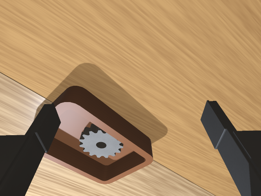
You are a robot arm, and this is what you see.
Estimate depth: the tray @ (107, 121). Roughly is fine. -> Approx. 15cm.
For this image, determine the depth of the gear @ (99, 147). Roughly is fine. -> Approx. 18cm.
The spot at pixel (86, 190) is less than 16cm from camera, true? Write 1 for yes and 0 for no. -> 0
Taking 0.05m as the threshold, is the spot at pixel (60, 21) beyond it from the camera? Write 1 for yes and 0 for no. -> 1
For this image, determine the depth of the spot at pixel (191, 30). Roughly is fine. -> Approx. 12cm.
